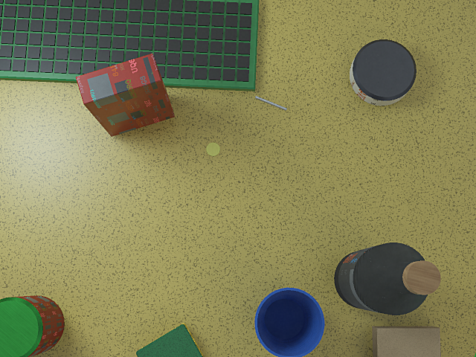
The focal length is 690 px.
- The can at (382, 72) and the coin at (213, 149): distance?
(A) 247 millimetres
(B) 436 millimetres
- A
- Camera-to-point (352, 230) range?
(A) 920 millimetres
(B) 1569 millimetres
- A
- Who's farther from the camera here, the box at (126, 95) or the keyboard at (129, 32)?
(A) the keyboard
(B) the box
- A
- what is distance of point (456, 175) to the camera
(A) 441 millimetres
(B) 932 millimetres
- B
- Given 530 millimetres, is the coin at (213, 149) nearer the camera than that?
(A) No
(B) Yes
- A
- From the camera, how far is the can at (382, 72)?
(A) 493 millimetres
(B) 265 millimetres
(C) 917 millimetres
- C
